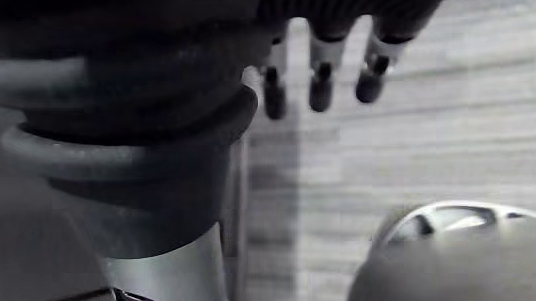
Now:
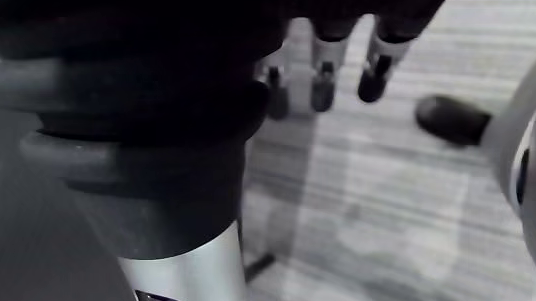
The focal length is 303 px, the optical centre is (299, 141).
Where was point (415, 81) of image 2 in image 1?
[393, 190]
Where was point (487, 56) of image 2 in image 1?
[454, 158]
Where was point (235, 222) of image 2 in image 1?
on the gripper
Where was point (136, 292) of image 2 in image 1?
on the gripper
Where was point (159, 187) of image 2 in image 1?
on the gripper
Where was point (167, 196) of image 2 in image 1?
on the gripper
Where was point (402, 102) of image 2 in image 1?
[386, 213]
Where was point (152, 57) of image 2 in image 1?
on the gripper
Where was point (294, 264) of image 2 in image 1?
out of view
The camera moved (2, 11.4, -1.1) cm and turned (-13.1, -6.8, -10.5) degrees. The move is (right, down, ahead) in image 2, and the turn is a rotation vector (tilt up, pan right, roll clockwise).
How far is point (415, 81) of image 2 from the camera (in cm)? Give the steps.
Same point in image 1: (393, 190)
Lens distortion: small
Without the rotation = (393, 190) rotated by (13.1, 6.8, 10.5) degrees = (427, 141)
Disparity in y = 141 − 81 = 60 px
Pixels from centre = 141 − 141 = 0 px
Depth = (focal length × move down − pixels from centre × move ahead) ÷ disparity = (303 × 11.4 − 0 × (-1.1)) ÷ 60 = (3454.2 − 0) ÷ 60 = 3454.2 ÷ 60 = 57.6 cm
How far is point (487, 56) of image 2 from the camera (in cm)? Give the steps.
Same point in image 1: (454, 158)
Lens distortion: small
Without the rotation = (454, 158) rotated by (13.1, 6.8, 10.5) degrees = (503, 121)
Disparity in y = 121 − 56 = 65 px
Pixels from centre = 121 − 141 = -20 px
Depth = (focal length × move down − pixels from centre × move ahead) ÷ disparity = (303 × 11.4 − (-20) × (-1.1)) ÷ 65 = (3454.2 − 22) ÷ 65 = 3432.2 ÷ 65 = 52.8 cm
